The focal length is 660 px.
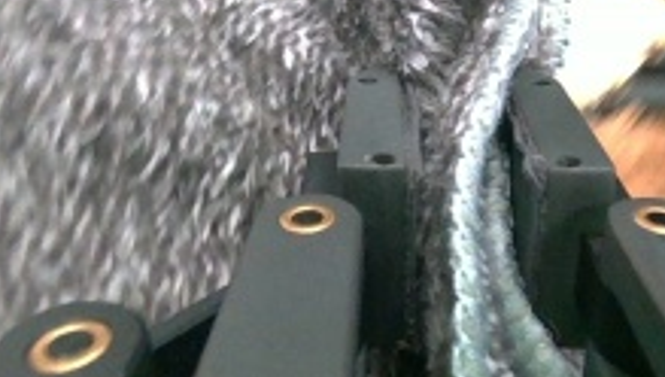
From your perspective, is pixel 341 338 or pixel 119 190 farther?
pixel 119 190

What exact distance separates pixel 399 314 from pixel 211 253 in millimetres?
60

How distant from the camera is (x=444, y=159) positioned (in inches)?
3.75

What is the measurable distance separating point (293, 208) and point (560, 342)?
0.132 feet

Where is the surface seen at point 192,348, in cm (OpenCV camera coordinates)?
(-1.5, 1.8, 7.7)

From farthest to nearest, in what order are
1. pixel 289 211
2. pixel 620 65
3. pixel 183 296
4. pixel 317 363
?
pixel 620 65 → pixel 183 296 → pixel 289 211 → pixel 317 363

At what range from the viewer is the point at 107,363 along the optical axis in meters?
0.062

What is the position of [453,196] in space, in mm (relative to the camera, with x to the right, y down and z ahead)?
(17, 1, 91)

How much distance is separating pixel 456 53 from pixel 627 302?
5.8cm

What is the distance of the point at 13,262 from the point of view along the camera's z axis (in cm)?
12.9

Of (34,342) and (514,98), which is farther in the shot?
(514,98)

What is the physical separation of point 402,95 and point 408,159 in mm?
20

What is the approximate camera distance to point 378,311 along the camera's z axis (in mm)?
89

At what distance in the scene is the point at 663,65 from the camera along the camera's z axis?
0.707 feet

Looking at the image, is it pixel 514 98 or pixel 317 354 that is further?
pixel 514 98

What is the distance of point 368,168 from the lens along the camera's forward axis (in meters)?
0.084

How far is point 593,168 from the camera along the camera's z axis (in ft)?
0.263

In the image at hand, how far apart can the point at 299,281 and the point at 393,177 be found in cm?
2.2

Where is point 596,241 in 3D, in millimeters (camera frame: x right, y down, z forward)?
(33, 7, 80)

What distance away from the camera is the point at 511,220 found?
9.4 cm

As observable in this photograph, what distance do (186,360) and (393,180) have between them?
1.25 inches

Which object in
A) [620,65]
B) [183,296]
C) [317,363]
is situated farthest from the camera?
[620,65]

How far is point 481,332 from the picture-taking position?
0.085m
